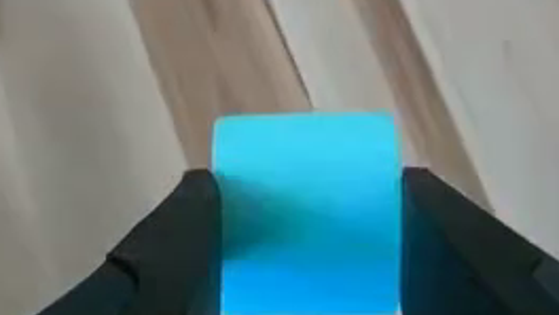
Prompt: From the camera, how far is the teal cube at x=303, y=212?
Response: 0.109m

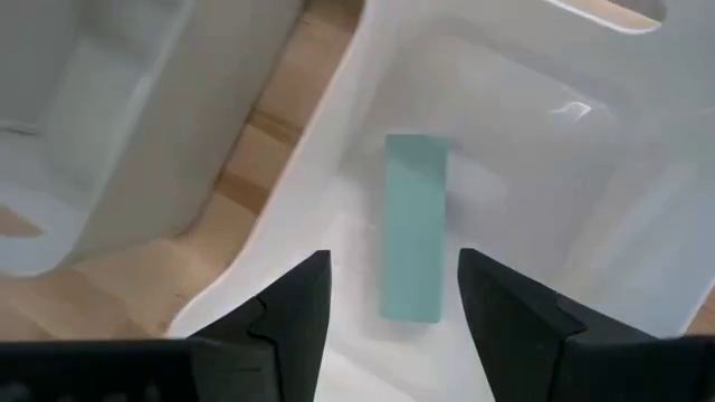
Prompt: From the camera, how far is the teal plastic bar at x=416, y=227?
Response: 0.181m

